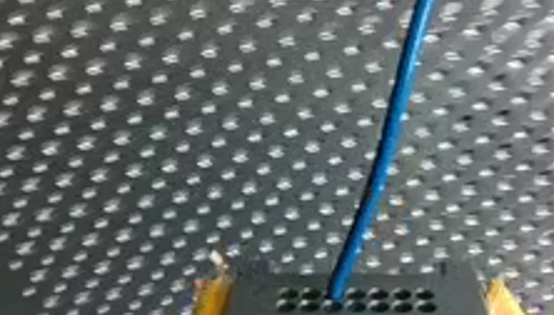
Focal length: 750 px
[request] Of the point at (373,31) and the point at (88,186), which lies nearer to the camera?
[reply] The point at (373,31) is closer to the camera.
[request] Give the depth of the point at (26,188) relative to the camera. Report lengths in m.
[reply] Its depth is about 0.435 m.
[request] Give the depth of the point at (121,46) relative to the camera. Report lengths in m.
[reply] Its depth is about 0.389 m.
[request] Let me know the depth of the point at (148,198). Report lengths in m.
[reply] The camera is 0.435 m from the point at (148,198).
[request] Any idea how far the point at (26,188) is from the point at (148,198)? Report lengths in m.
[reply] The distance is about 0.067 m.
[request] What's the distance from my viewpoint to the point at (455,78)? Report lengths in m.
[reply] About 0.380 m.
